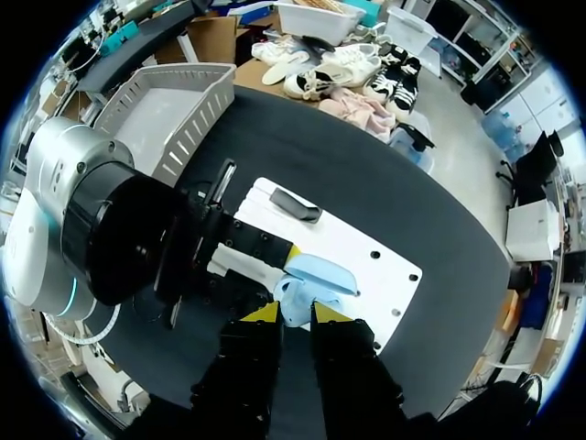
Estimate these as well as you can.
The distance between the lens and the spot at (401, 117) is 55.0 cm.
Going straight from the spot at (182, 164) to the spot at (401, 117) covers 71.1 cm.
Looking through the camera, the spot at (359, 95) is about 50.4 cm away.
The estimated depth of the spot at (182, 164) from the camera is 26.8 cm.
Relative to the camera, the spot at (179, 111) sits at a depth of 29.4 cm.
The nearer to the camera, of the spot at (254, 115) and the spot at (265, 246), is the spot at (265, 246).
